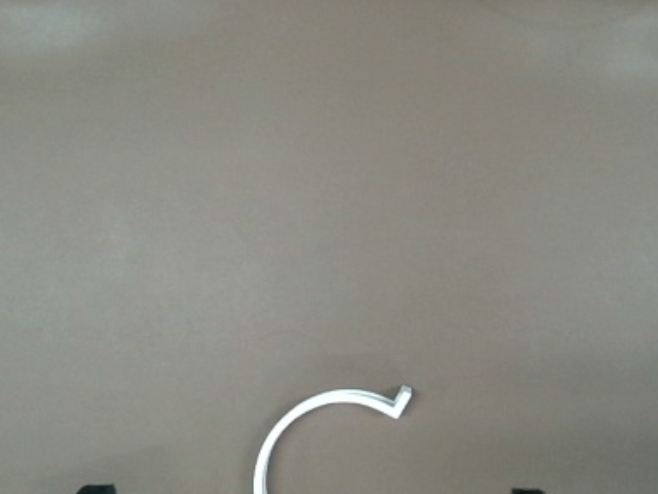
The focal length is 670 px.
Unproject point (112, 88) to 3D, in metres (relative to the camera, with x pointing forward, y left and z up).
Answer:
(0.642, 0.205, 0.150)

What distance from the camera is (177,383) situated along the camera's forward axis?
23.94 inches

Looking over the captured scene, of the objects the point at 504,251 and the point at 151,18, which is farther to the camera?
the point at 151,18

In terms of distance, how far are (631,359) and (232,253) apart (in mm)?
377

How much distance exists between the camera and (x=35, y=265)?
62.7 cm

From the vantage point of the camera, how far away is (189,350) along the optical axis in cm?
61.1

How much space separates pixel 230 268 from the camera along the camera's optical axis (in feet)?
2.023

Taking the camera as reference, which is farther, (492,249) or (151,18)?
(151,18)

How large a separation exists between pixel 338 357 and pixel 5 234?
33.2cm

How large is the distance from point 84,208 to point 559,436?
0.484 m

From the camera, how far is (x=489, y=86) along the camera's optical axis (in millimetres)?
622

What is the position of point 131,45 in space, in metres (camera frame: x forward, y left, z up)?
(0.645, 0.188, 0.191)

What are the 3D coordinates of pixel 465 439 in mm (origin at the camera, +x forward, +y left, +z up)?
(587, -123, -174)

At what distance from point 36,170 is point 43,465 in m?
0.273

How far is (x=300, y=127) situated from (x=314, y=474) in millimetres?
318

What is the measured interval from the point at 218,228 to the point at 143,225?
7.1cm

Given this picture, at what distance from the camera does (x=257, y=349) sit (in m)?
0.607

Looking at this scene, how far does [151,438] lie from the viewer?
1.981ft

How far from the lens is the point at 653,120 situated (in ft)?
1.998

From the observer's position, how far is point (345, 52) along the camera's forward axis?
0.633 meters

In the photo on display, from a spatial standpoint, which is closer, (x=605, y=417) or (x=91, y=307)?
(x=605, y=417)
